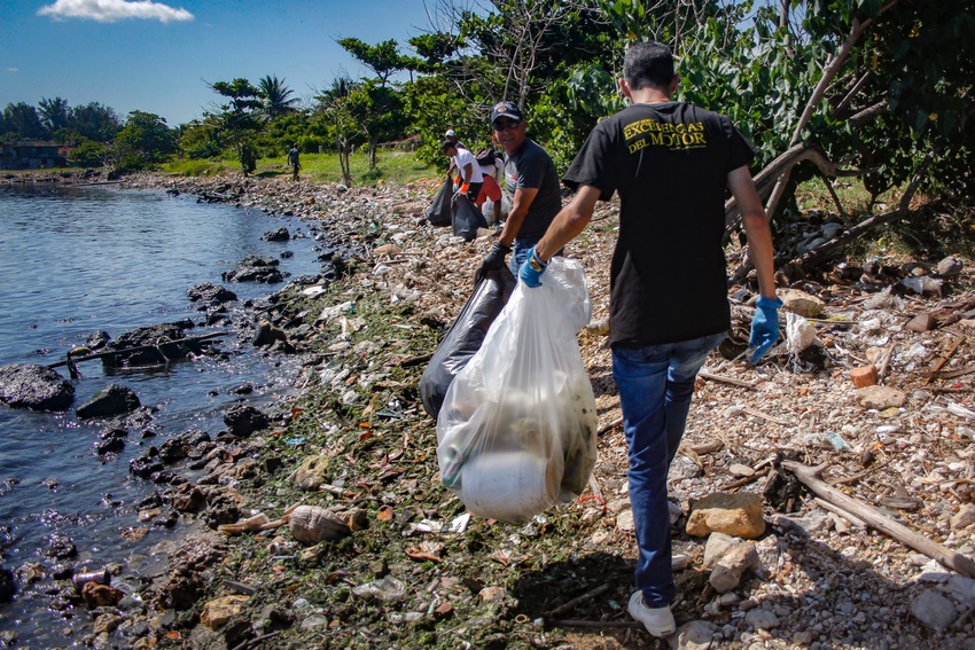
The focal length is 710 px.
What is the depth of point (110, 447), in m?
6.316
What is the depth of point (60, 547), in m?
4.621
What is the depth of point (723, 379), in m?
4.176
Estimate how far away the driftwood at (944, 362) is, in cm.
375.4
